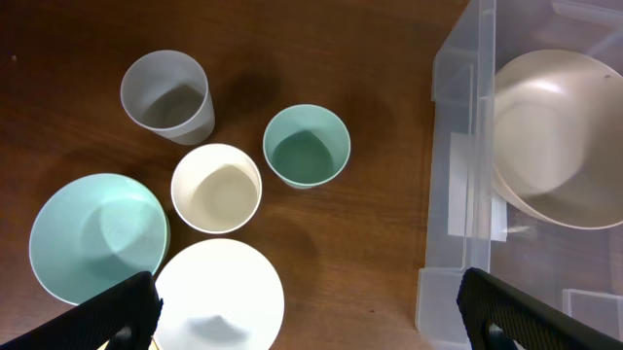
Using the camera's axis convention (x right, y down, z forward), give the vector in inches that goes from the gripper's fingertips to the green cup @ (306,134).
(-0.2, -3.1, 10.0)
